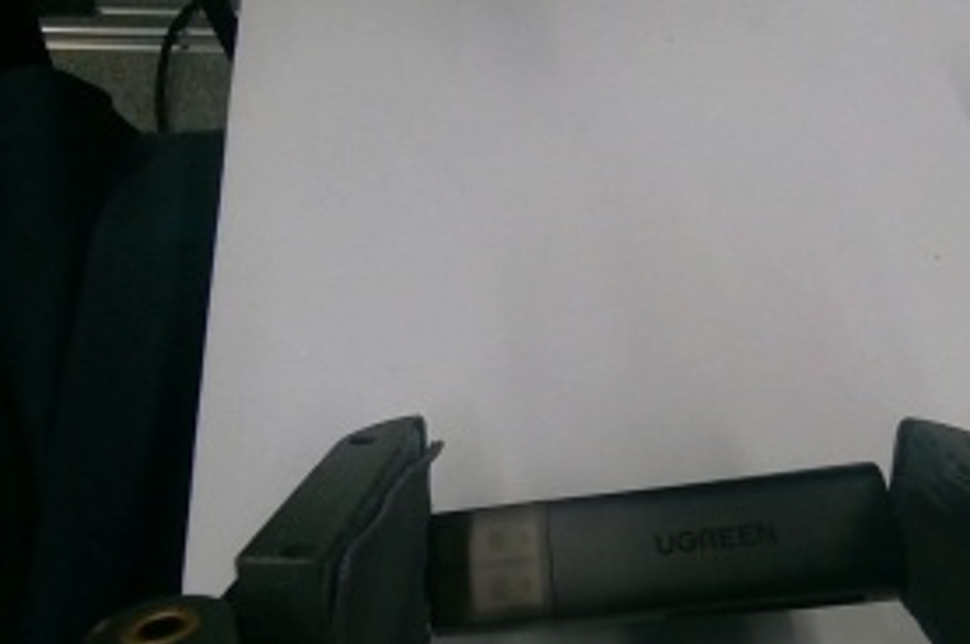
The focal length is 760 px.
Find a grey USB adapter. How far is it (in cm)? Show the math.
Pixel: (667, 558)
Opposite edges: (428, 579), (891, 528)
Size in the image = sqrt((891 - 428)^2 + (579 - 528)^2) = 466 px
Physical size ≈ 5.3 cm
Distance = focal length * physical size / size in the image = 760 * 5.3 / 466 = 8.6 cm
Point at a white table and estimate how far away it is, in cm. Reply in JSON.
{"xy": [625, 264], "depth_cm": 14.5}
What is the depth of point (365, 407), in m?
0.126
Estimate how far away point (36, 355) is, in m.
0.190
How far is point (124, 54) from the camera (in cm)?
102.0
